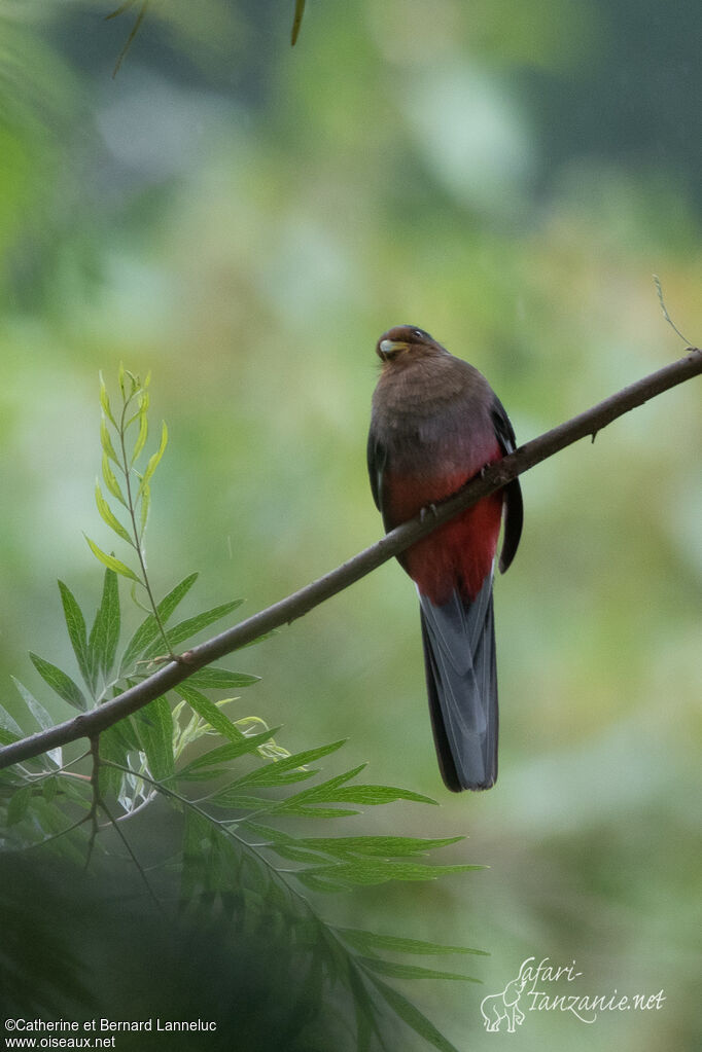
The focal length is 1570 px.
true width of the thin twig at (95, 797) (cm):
0.4
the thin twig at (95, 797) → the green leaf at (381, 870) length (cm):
18.1
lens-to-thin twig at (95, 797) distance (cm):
89.9
